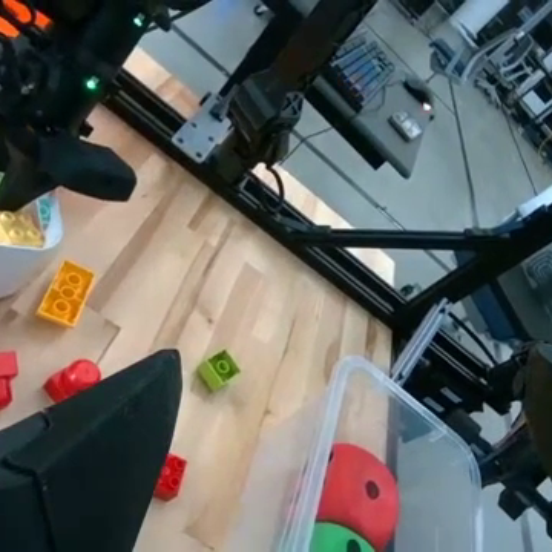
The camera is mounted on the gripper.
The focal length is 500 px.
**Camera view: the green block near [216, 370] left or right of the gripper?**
Left.

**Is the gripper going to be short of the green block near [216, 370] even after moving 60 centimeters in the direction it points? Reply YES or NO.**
NO.

